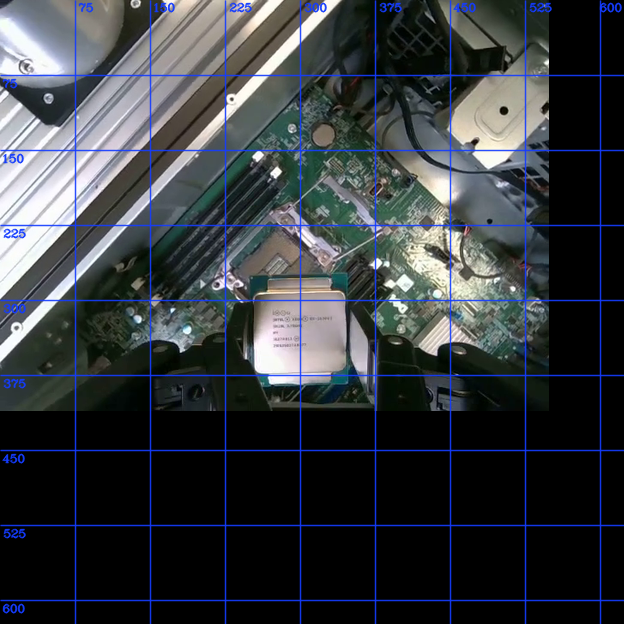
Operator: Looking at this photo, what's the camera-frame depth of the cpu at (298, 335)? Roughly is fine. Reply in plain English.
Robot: In this image, the depth of the cpu at (298, 335) is roughly 0.14 m.
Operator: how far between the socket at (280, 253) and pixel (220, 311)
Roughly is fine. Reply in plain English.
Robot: The straight-line distance between the socket at (280, 253) and pixel (220, 311) is 0.08 m.
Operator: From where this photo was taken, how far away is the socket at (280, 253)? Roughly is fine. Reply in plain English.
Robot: Seen from the camera, the socket at (280, 253) lies at a depth of 0.30 m.
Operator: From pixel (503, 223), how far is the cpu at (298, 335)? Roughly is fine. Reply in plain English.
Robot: The real-world distance between pixel (503, 223) and the cpu at (298, 335) is approximately 0.28 m.
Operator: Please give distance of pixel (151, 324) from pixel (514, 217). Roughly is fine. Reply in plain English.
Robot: The distance separating pixel (151, 324) and pixel (514, 217) is roughly 0.35 m.
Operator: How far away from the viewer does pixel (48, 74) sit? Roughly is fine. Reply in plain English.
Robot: The picture puts pixel (48, 74) at a depth of 0.30 m.
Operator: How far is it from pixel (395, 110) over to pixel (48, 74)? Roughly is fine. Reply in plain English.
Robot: Between pixel (395, 110) and pixel (48, 74), the distance is 0.32 m.
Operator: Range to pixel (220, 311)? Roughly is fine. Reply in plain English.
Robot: In this image, the depth of pixel (220, 311) is roughly 0.30 m.
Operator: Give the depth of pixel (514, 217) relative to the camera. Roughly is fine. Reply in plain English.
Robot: The picture puts pixel (514, 217) at a depth of 0.32 m.
